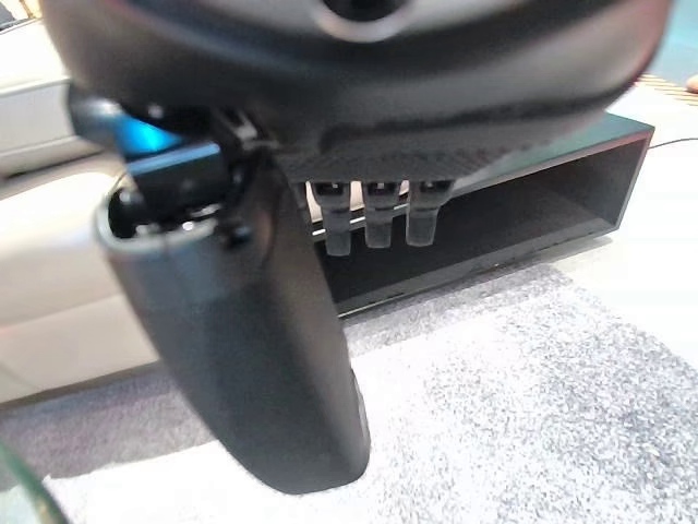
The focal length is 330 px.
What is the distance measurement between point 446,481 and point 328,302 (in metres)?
0.41

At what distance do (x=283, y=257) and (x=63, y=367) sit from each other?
2.082ft

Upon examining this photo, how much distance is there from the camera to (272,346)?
0.06 m

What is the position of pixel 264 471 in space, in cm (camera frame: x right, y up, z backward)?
(-2.1, -4.9, -8.1)

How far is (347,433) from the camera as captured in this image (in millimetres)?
84

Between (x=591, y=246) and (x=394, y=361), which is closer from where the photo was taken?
(x=394, y=361)

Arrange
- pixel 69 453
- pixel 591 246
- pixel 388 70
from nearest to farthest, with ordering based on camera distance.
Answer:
1. pixel 388 70
2. pixel 69 453
3. pixel 591 246

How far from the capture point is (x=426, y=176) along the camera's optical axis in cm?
7.9

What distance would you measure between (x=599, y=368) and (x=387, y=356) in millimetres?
294

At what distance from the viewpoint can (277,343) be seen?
0.206ft

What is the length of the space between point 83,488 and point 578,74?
68.0 cm

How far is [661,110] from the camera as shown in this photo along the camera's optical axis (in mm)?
994

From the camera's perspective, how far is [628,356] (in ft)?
1.50

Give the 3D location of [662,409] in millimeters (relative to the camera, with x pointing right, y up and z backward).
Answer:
(384, -167, -397)

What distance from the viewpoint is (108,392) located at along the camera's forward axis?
0.60m

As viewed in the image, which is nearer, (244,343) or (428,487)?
(244,343)

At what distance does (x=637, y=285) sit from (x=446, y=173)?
2.151ft

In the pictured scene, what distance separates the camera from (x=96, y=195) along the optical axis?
36.9 cm

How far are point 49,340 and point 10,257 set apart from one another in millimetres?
153

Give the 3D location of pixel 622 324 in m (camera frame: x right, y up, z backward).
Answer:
(0.413, -0.077, -0.495)

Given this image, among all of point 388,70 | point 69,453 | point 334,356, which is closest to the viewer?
point 388,70

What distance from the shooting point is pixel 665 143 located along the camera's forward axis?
86.7cm

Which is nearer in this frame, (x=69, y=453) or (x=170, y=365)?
(x=170, y=365)
